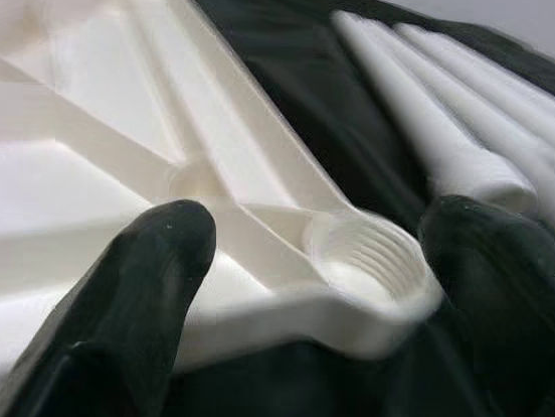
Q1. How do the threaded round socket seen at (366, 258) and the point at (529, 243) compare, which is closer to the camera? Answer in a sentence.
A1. The nearer to the camera, of the threaded round socket seen at (366, 258) and the point at (529, 243), is the point at (529, 243).

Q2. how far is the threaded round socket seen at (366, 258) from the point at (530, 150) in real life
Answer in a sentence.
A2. The segment joining the point at (530, 150) and the threaded round socket seen at (366, 258) has a length of 19 cm.

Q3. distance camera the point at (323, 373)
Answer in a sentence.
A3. The distance from the camera to the point at (323, 373) is 16 cm.

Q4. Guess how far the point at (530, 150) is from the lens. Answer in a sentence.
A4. The point at (530, 150) sits 29 cm from the camera.

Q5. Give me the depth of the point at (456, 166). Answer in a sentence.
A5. From where the picture was taken, the point at (456, 166) is about 24 cm away.

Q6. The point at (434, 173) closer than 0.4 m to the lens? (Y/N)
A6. Y

